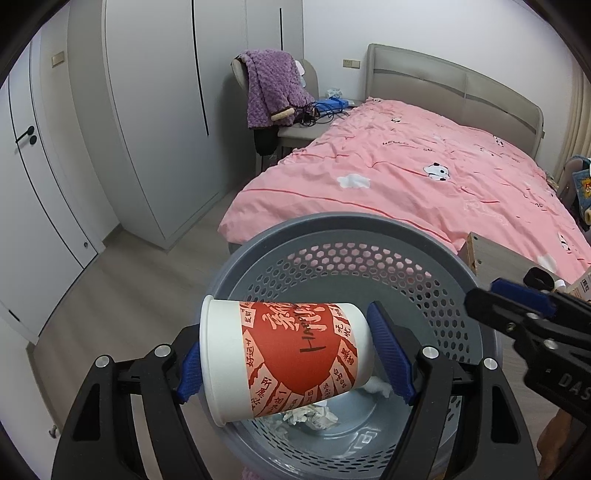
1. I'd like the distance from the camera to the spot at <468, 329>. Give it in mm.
Maybe 169 mm.
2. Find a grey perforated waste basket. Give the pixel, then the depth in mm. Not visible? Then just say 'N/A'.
<332, 225>, 246 mm
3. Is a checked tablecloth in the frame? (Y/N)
N.
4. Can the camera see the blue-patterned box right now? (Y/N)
N.
